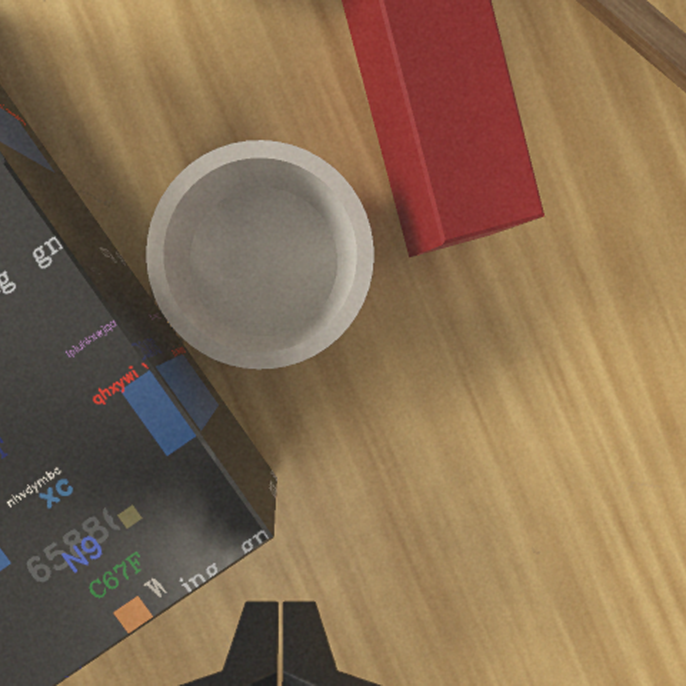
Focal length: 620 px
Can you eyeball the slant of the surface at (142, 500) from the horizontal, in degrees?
Roughly 0°.

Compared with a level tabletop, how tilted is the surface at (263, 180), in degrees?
Roughly 79°.

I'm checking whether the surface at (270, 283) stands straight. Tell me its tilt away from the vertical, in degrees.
Roughly 90°.

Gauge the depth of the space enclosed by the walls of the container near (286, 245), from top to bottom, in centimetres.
Roughly 2.2 cm.

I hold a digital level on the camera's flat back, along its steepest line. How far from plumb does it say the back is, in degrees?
Roughly 84°.

